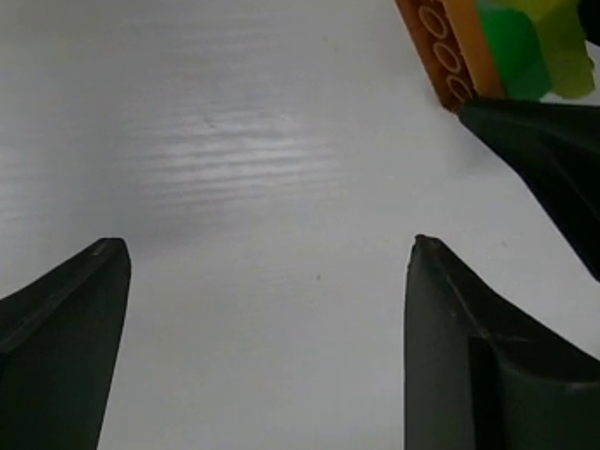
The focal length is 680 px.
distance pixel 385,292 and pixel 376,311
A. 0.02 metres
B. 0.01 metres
B
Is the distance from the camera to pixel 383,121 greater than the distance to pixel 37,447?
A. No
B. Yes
B
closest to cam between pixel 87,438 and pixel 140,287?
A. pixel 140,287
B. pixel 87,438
B
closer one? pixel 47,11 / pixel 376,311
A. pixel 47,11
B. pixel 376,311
A
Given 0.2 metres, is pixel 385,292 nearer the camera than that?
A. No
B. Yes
A
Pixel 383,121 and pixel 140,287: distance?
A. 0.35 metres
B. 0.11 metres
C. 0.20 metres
B
